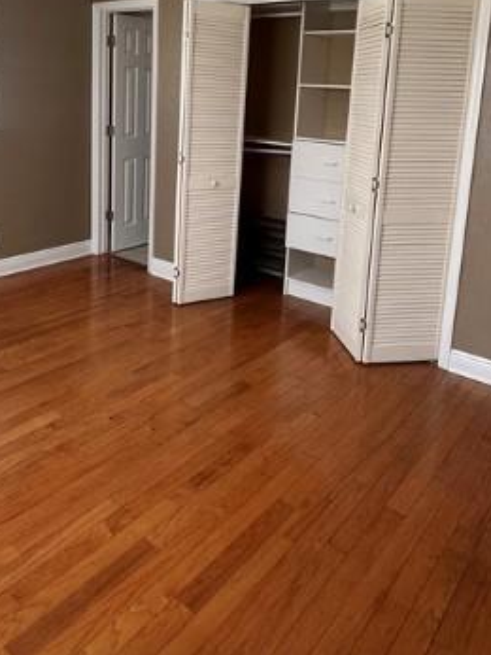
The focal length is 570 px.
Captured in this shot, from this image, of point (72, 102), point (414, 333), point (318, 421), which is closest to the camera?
point (318, 421)

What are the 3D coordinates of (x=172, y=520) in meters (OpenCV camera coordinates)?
(-0.28, 0.64, 2.28)

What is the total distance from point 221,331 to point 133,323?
58 cm

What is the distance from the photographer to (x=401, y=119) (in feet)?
9.82

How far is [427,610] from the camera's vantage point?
206cm

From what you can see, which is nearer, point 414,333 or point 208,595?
point 208,595

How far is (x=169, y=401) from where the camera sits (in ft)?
9.80

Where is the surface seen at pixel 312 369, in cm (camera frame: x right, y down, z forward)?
(36, 17, 343)

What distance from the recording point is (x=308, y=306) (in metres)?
4.30

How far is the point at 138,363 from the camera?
10.9ft

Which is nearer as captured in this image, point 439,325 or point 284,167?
point 439,325

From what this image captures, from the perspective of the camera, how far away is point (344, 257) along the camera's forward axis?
363cm

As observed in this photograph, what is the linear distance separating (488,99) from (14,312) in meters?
3.16

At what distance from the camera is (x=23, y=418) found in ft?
9.02

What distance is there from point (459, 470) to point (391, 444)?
0.94 feet

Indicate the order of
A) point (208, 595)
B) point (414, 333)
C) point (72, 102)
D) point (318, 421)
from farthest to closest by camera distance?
point (72, 102) → point (414, 333) → point (318, 421) → point (208, 595)

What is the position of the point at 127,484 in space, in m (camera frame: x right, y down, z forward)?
(-0.47, 0.56, 2.42)

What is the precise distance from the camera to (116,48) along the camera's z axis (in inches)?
174

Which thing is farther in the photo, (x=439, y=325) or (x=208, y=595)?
(x=439, y=325)

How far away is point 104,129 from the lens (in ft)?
15.2

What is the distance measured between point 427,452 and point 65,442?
1.59m

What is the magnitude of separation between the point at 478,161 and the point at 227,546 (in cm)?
227

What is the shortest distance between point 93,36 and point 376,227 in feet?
9.68
